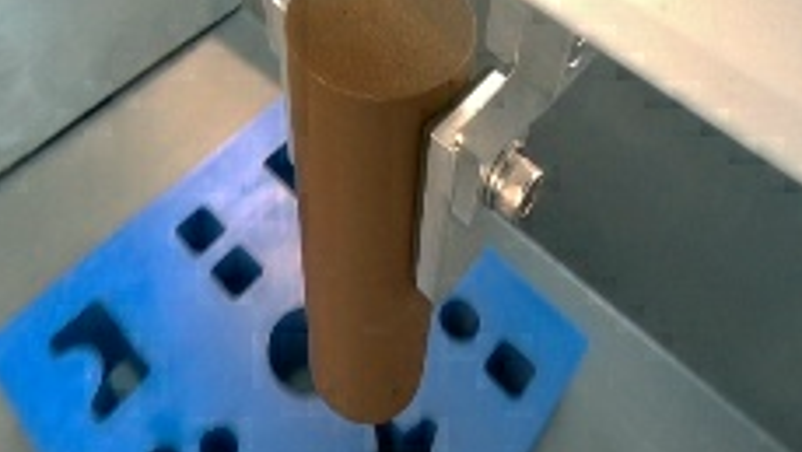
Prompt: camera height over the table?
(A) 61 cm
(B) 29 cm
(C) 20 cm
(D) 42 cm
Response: (B)

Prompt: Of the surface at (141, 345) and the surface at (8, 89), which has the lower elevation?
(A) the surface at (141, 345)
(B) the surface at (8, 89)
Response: (B)

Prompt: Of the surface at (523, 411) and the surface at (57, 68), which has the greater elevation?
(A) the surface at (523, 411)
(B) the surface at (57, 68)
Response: (A)

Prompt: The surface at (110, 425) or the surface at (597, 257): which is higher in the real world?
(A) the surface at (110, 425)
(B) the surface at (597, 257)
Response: (A)

